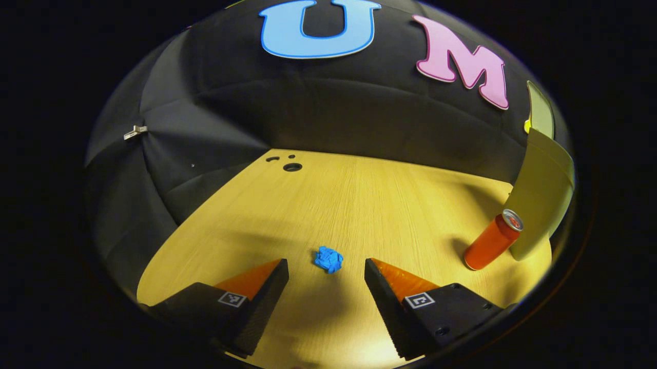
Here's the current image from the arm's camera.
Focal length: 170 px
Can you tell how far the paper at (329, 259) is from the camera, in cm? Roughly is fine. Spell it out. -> Twenty centimetres.
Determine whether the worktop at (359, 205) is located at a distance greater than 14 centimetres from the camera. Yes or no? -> Yes.
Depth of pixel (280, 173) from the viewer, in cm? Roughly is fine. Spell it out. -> Forty centimetres.
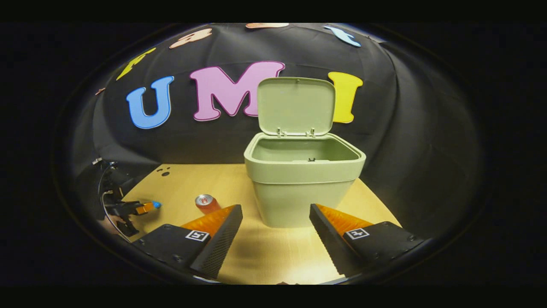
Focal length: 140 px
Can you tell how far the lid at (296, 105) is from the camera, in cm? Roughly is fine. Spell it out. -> Thirty-two centimetres.
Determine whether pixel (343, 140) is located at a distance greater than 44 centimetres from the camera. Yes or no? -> No.
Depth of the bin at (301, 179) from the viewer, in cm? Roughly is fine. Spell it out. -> Nineteen centimetres.
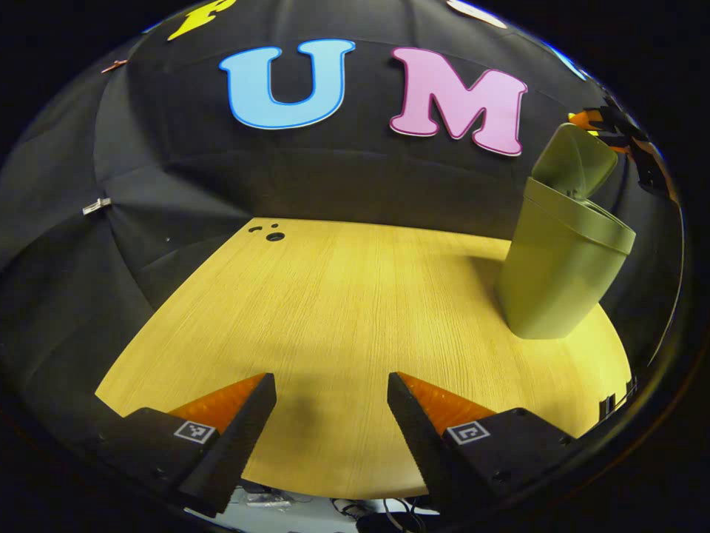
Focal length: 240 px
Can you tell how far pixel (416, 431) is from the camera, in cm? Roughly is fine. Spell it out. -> Nine centimetres.
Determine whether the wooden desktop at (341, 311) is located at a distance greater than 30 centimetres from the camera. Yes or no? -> Yes.
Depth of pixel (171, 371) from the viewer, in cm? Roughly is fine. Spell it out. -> Twenty-five centimetres.
